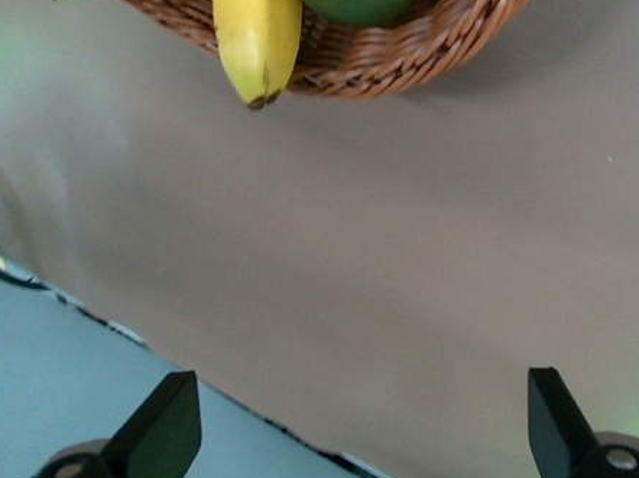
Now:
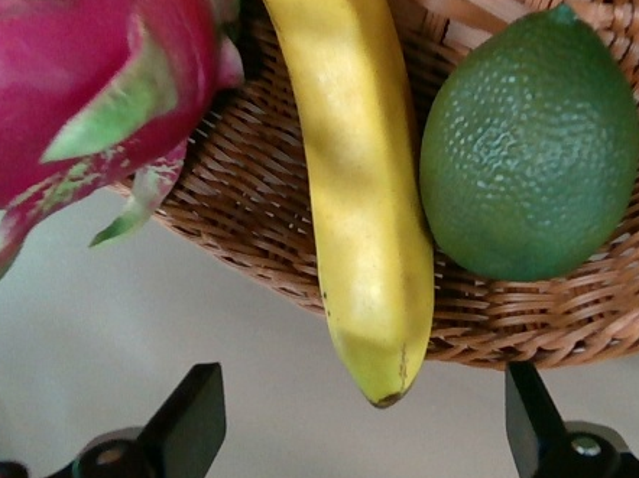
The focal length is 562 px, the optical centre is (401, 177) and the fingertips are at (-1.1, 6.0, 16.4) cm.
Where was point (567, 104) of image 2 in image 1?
out of view
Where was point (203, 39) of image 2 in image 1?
out of view
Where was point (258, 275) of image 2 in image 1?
[184, 34]
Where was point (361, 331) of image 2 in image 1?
[238, 51]
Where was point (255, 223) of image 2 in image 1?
out of view
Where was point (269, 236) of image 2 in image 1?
[195, 6]
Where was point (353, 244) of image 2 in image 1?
out of view
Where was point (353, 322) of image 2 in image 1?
[233, 45]
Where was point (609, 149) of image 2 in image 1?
out of view
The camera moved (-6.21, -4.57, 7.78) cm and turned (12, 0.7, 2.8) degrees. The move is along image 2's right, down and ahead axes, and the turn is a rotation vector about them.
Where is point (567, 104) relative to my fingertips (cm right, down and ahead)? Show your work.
In image 1: out of view, so can't triangulate
Depth by eye ≈ 14.8 cm
Right of the camera = (x − centre x) × depth / focal length = (567 − 401) × 14.8 / 562 = 4.4 cm
Down from the camera = (y − centre y) × depth / focal length = (104 − 177) × 14.8 / 562 = -1.9 cm
From the fingertips = (right, down, depth) − fingertips = (4.4, -1.9, 14.8) − (-1.1, 6.0, 16.4) = (5.5, -7.9, -1.6) cm
Is that point where the fingertips would close? no
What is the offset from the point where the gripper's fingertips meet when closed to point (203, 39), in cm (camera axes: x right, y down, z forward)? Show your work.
In image 1: out of view, so can't triangulate
Depth by eye ≈ 18.3 cm
Right of the camera = (x − centre x) × depth / focal length = (203 − 401) × 18.3 / 562 = -6.4 cm
Down from the camera = (y − centre y) × depth / focal length = (39 − 177) × 18.3 / 562 = -4.5 cm
From the fingertips = (right, down, depth) − fingertips = (-6.4, -4.5, 18.3) − (-1.1, 6.0, 16.4) = (-5.3, -10.5, 1.9) cm
Is that point where the fingertips would close? no
